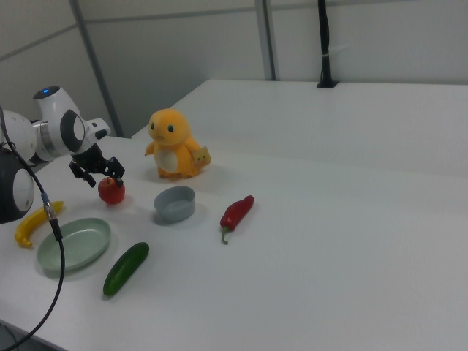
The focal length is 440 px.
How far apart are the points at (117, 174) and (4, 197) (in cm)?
60.5
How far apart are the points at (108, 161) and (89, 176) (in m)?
0.12
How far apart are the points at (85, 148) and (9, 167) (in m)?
0.51
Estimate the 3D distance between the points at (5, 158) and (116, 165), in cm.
56.1
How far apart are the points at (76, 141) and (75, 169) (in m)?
0.24
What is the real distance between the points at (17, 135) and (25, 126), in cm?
3.6
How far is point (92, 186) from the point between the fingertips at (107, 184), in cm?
4.5
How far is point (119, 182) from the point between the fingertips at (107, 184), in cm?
5.5
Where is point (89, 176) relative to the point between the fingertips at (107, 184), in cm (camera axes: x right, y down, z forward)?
-4.9, -2.4, -1.0
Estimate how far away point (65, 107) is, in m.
1.08
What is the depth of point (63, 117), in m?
1.06
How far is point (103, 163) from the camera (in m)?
1.25
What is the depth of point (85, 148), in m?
1.18
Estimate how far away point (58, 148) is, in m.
1.04
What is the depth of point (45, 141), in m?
1.03
